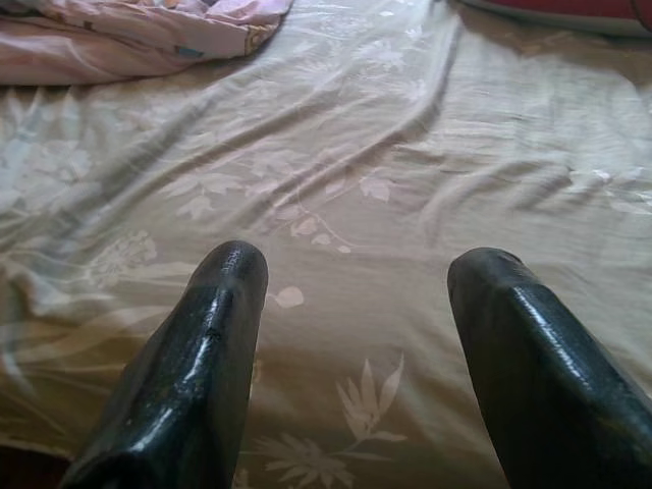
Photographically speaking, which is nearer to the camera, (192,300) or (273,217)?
(192,300)

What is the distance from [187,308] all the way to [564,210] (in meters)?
0.421

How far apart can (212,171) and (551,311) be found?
0.392m

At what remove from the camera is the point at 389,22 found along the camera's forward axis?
684 millimetres

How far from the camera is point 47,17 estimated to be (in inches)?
19.88

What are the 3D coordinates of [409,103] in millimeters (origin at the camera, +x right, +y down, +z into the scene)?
(107, -176, 518)

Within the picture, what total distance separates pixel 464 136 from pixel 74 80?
0.470m

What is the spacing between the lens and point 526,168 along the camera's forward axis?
43.9cm

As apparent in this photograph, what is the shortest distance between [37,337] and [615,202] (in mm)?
533

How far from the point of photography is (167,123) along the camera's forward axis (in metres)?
0.463

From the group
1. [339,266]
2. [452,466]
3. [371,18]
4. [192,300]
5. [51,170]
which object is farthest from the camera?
[371,18]

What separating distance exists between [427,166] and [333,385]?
10.01 inches

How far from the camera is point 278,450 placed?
1.086ft

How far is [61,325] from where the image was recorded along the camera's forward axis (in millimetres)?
318

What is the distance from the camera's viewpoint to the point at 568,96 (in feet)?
1.810

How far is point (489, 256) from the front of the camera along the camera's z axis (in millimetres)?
92

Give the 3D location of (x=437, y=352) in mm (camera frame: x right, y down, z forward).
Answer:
(84, 81, 302)

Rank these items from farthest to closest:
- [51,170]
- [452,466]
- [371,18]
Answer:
[371,18] → [51,170] → [452,466]

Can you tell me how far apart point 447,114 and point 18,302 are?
0.480 metres

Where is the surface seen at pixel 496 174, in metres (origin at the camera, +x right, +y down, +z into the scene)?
(0.182, -0.072, 0.431)

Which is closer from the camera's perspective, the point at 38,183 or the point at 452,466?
the point at 452,466

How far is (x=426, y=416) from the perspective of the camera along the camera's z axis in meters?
0.288

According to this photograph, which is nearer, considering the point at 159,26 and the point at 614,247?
the point at 614,247
